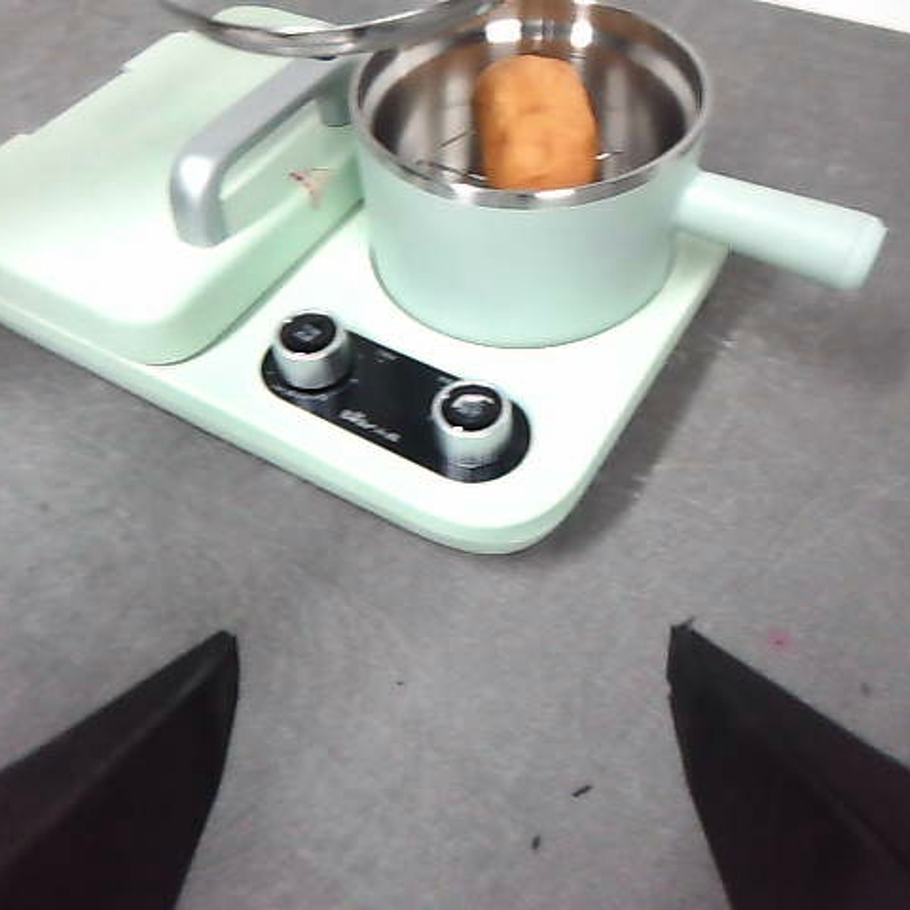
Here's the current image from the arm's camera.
Prompt: To shift a zoomed-in viewing window from the potato over to the chrome handle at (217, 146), would the window move left or right?
(A) left
(B) right
Response: (A) left

Prompt: Reading the image from right to left, which do you come to first, the chrome handle or the potato?
(A) the chrome handle
(B) the potato
Response: (B) the potato

